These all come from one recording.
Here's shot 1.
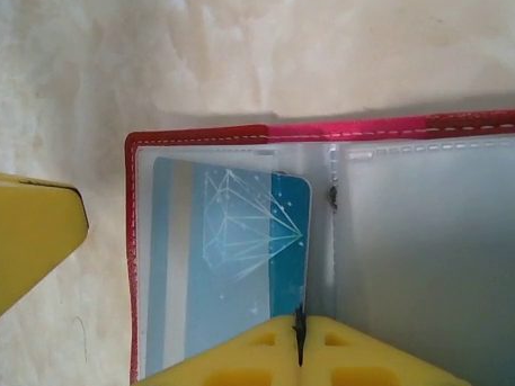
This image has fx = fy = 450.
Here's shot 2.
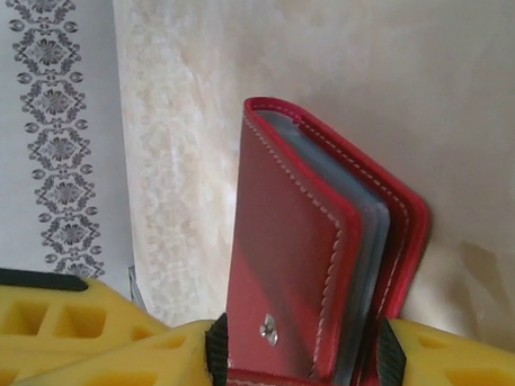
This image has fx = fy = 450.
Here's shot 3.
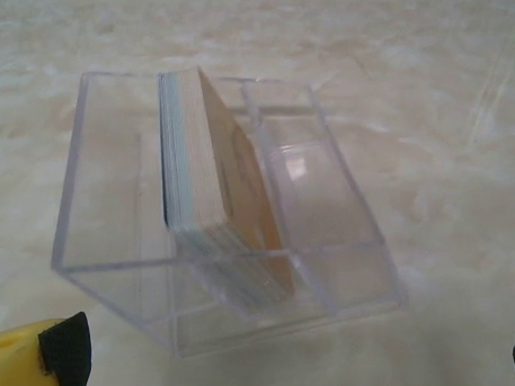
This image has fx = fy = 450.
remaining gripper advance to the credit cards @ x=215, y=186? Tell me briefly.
Approx. 5 cm.
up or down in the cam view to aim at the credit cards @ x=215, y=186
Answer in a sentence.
Go up.
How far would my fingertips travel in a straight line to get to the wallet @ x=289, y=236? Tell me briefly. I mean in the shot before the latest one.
About 3 cm straight-line.
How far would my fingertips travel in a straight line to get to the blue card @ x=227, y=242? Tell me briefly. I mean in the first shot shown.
Close to 3 cm.
